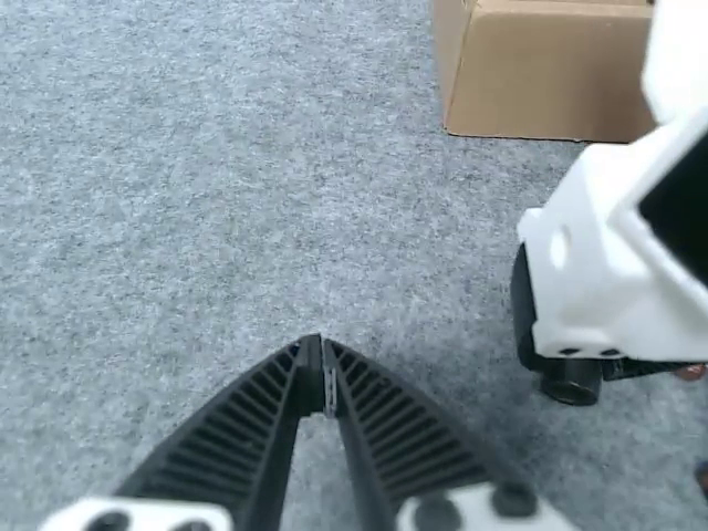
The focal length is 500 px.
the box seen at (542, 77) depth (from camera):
22.5 cm
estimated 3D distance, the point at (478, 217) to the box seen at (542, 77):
6.8 cm
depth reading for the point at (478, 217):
22.7 cm
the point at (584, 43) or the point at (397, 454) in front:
the point at (397, 454)
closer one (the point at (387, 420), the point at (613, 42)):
the point at (387, 420)
